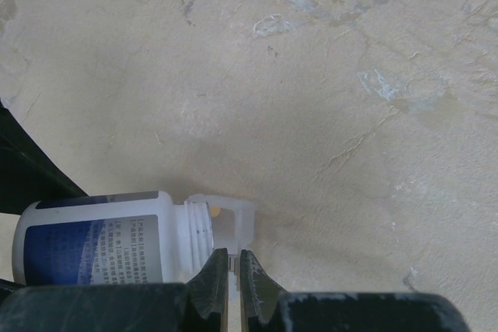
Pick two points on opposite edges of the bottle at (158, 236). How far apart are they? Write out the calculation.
Actual size ≈ 12.7 cm
Edges: (14, 240), (253, 235)
Size in pixels = √((253 - 14)² + (240 - 235)²) = 239 px
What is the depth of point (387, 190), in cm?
18.9
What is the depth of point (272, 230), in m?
0.211
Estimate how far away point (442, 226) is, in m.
0.180
